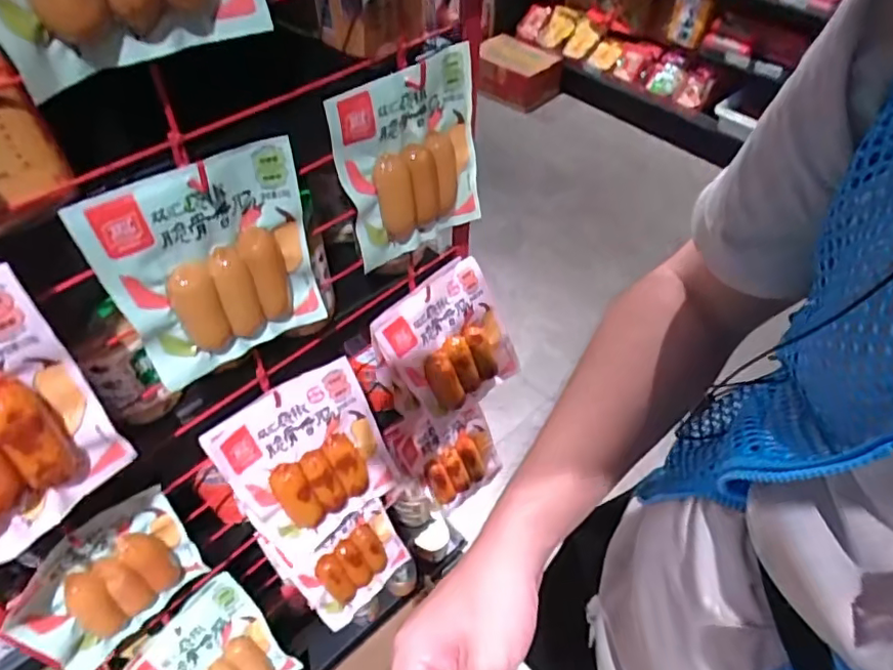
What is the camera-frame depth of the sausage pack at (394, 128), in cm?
45.9
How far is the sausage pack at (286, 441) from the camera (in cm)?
50.8
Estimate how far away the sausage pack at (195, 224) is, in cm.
38.0
